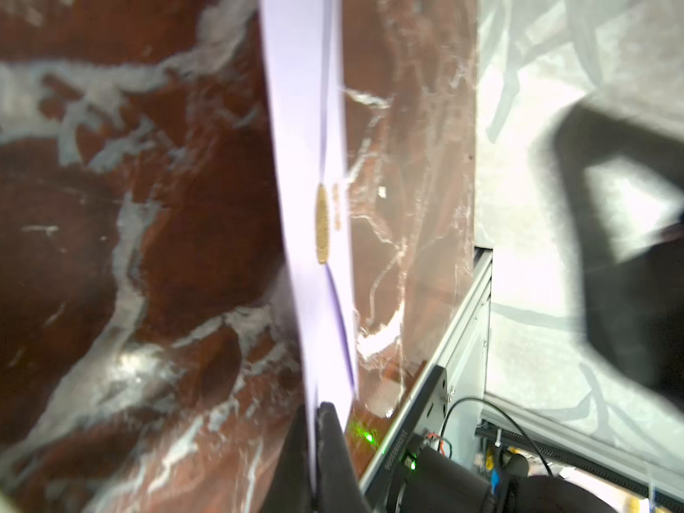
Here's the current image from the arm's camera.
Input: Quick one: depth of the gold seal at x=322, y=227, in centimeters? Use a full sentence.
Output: Measured from the camera, the gold seal at x=322, y=227 is 13.8 cm away.
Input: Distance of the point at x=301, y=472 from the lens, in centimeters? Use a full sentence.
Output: The estimated depth of the point at x=301, y=472 from the camera is 6.5 cm.
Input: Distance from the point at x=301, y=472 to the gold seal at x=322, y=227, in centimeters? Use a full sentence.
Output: The direct distance between the gold seal at x=322, y=227 and the point at x=301, y=472 works out to 9.4 cm.
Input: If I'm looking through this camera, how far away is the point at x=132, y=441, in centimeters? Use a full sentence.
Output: From the viewpoint of this photo, the point at x=132, y=441 is 8.3 cm away.
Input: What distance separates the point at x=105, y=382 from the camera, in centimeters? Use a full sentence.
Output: The camera is separated from the point at x=105, y=382 by 7.5 cm.
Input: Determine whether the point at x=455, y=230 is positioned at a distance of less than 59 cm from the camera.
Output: yes
